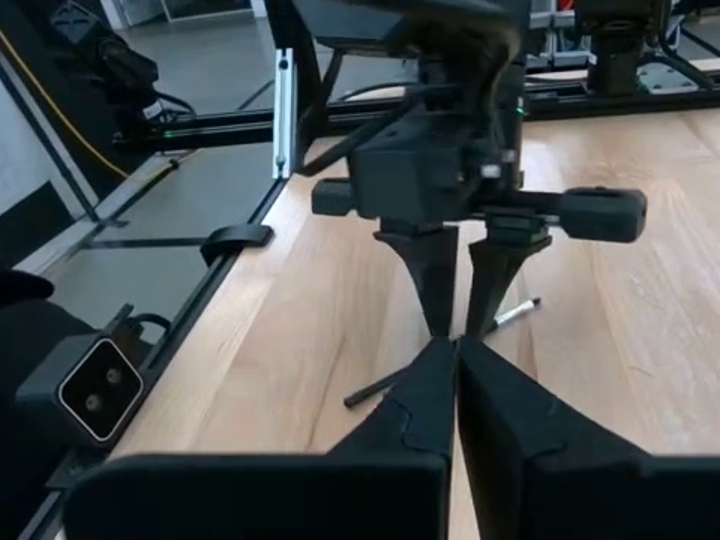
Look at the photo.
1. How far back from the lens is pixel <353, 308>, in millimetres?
Looks like 335 millimetres.
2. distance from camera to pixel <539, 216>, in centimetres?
Roughly 22.8 centimetres from the viewpoint.
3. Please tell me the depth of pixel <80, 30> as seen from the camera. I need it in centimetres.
It's roughly 55.4 centimetres from the lens.
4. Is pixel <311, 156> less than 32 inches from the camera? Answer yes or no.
Yes
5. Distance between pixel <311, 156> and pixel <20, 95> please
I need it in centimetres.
Straight line: 203.3 centimetres.
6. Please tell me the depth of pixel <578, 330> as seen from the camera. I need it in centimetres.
About 27.9 centimetres.
